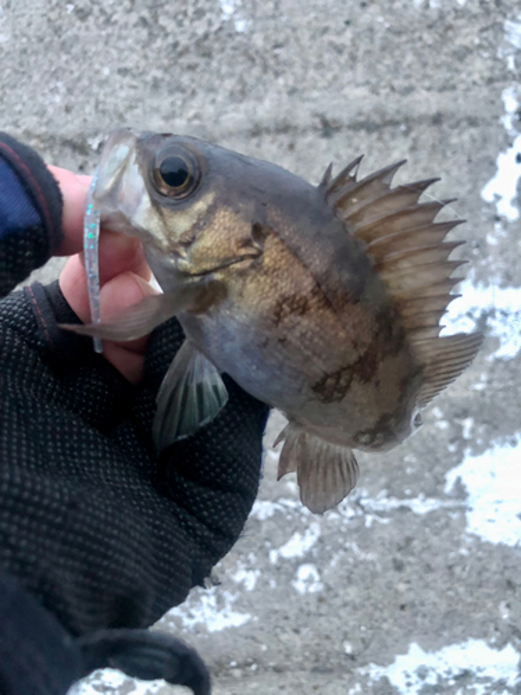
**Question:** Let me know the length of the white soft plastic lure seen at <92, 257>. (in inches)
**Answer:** about 2.0 inches

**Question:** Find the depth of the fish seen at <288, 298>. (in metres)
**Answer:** about 0.215 metres

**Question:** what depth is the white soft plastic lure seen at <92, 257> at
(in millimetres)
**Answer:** about 231 millimetres

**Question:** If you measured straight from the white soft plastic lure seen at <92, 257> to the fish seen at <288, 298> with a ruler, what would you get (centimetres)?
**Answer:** about 5.8 centimetres

